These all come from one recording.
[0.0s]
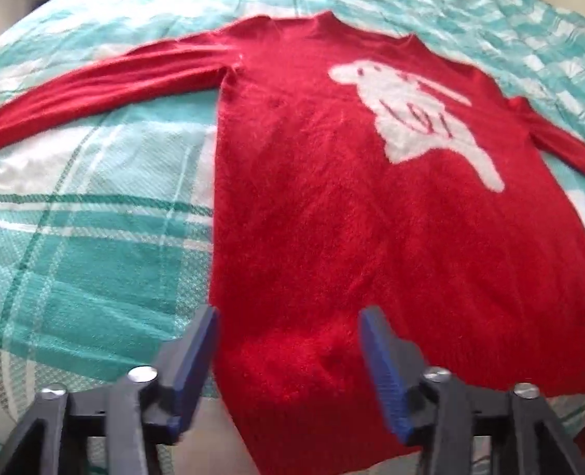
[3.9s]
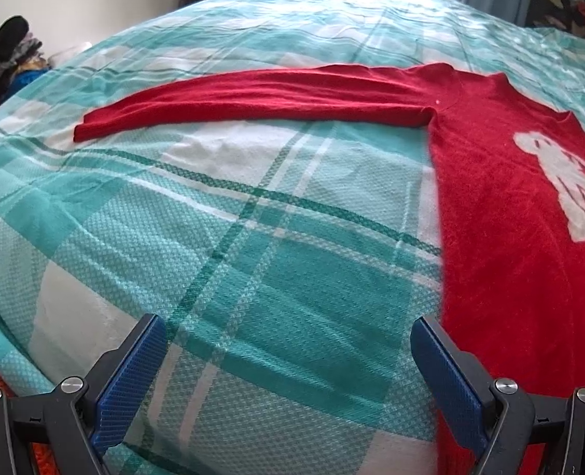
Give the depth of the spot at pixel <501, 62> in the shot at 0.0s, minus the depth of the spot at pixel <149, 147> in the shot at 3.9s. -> 11.7 inches.
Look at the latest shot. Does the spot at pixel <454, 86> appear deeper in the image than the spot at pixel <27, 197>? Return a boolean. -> True
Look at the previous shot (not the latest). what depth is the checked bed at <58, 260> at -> 5.3 inches.
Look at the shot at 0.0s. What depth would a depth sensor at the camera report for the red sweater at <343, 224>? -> 6.5 inches.
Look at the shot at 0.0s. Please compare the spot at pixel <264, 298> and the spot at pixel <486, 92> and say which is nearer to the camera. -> The spot at pixel <264, 298>.
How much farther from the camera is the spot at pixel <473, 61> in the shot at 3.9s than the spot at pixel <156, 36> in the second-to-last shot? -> 4.2 inches.
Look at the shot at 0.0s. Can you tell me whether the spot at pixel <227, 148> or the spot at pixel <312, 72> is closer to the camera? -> The spot at pixel <227, 148>.
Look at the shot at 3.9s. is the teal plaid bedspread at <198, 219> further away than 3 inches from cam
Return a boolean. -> True
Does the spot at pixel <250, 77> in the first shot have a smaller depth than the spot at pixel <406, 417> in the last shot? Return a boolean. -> False
